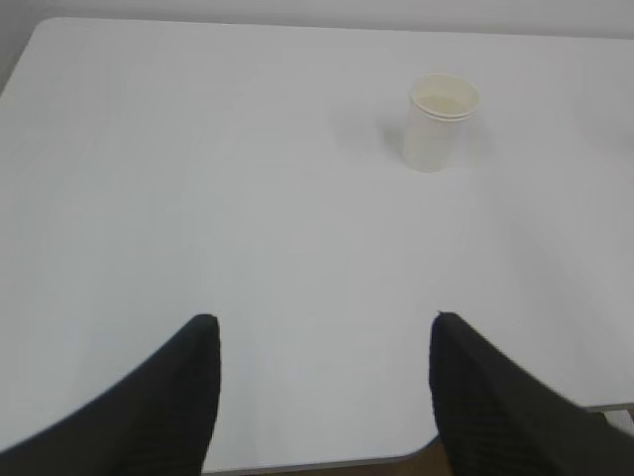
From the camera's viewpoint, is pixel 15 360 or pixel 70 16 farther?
pixel 70 16

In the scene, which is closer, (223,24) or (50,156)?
(50,156)

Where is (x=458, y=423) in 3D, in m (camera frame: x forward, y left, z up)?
(0.100, -0.029, -0.041)

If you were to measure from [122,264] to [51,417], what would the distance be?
5.23 inches

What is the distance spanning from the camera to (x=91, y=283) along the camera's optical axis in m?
0.417

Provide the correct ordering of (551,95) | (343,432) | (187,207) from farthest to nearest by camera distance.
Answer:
(551,95) → (187,207) → (343,432)

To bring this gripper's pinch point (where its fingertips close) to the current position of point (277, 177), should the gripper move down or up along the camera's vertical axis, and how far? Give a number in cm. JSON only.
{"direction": "up", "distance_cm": 7.9}

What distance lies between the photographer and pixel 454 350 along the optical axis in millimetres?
101

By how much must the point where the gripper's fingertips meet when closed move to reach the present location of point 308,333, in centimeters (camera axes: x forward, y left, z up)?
(28.2, 0.9, -6.1)

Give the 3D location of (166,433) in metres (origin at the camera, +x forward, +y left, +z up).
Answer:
(0.084, 0.026, -0.036)

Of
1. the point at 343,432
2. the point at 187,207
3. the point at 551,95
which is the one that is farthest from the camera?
the point at 551,95

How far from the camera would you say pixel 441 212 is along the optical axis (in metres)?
0.502

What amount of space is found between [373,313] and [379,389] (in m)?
0.065

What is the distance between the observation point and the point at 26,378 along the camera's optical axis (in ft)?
1.186

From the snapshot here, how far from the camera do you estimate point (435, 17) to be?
29.22 inches

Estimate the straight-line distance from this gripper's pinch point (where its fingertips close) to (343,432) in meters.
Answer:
0.263

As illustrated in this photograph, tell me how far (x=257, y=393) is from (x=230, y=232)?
0.157 m

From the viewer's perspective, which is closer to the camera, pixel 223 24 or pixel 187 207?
pixel 187 207

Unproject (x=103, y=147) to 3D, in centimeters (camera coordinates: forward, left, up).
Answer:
(52.1, 22.7, 7.9)

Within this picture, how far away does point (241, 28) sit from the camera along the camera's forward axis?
69.4 cm

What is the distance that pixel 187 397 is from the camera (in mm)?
95

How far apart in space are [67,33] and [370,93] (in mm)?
407

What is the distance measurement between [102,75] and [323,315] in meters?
0.413

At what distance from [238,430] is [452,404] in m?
0.282

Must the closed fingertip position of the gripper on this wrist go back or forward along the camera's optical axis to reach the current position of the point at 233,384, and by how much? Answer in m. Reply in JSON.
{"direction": "forward", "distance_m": 0.250}

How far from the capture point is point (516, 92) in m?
0.648

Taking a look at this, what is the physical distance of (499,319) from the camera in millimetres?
426
